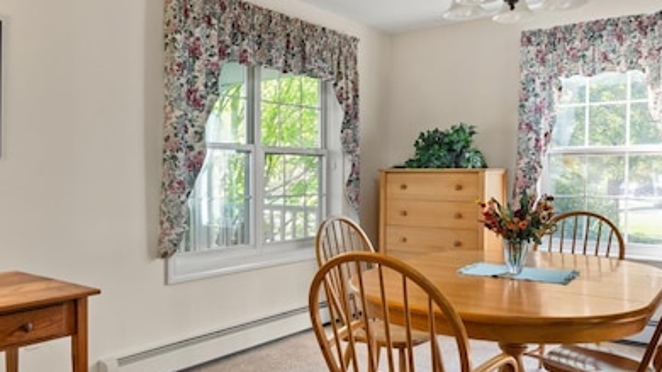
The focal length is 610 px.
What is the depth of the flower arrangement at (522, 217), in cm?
234.4
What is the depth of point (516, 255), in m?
2.396
